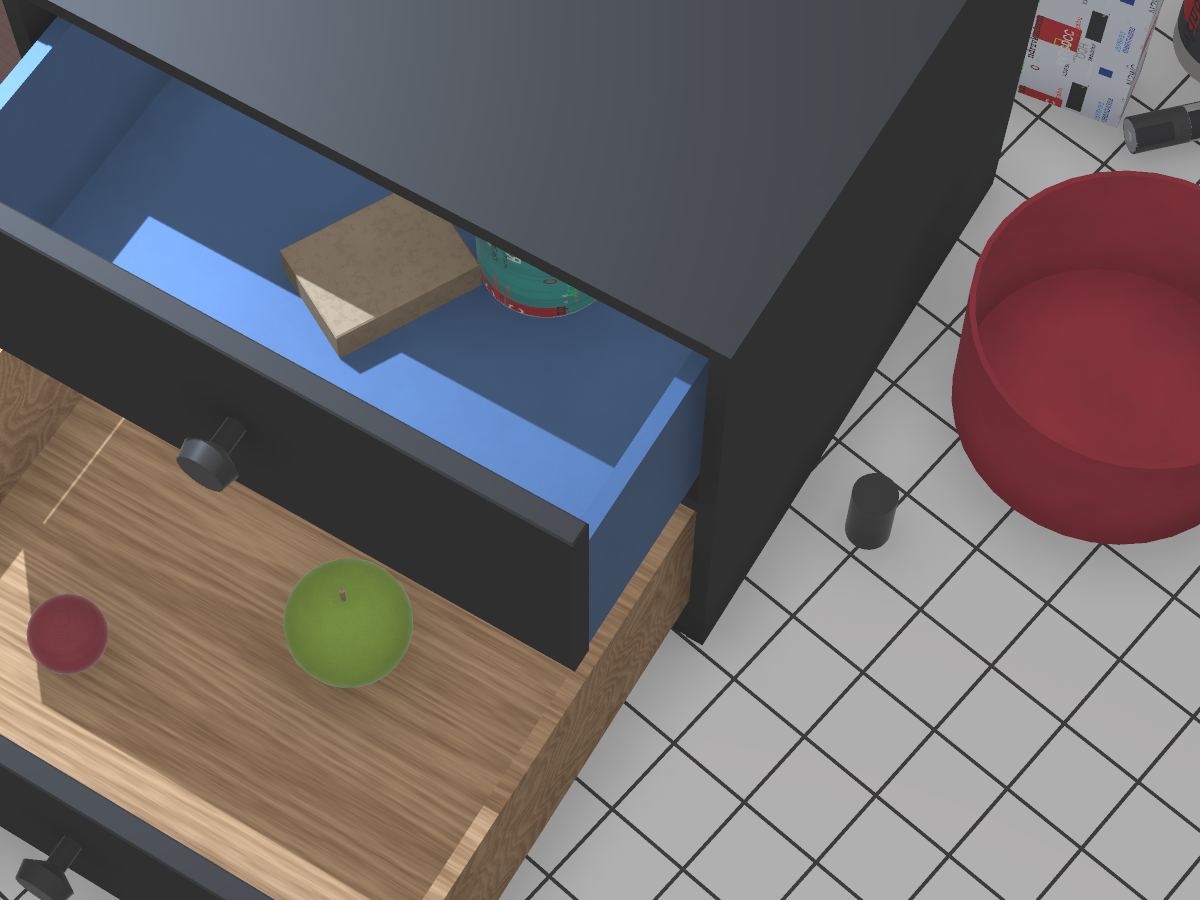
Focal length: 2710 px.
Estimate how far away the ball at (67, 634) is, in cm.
130.5
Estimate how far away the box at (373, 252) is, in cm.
131.1
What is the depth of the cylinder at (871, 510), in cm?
135.5
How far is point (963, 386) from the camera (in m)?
1.389
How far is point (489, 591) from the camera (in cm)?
117.1
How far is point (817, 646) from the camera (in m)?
1.374
